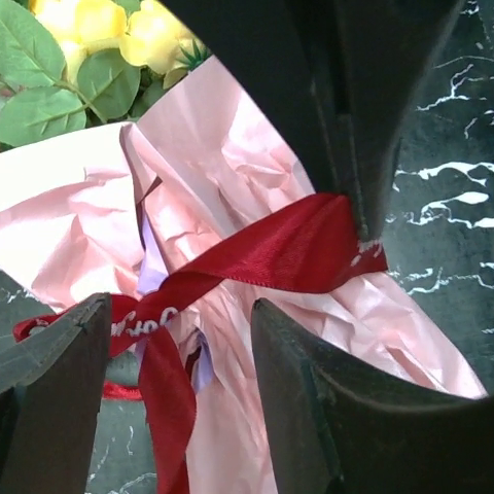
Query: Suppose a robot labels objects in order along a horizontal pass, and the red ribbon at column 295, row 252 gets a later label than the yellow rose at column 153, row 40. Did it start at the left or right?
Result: Left
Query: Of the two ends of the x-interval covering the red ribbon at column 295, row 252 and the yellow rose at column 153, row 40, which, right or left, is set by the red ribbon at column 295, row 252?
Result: Right
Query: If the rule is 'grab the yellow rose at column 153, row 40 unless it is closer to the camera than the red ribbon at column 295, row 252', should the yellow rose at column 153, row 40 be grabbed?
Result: Yes
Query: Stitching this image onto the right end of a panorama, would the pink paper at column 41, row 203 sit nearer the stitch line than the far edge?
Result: Yes
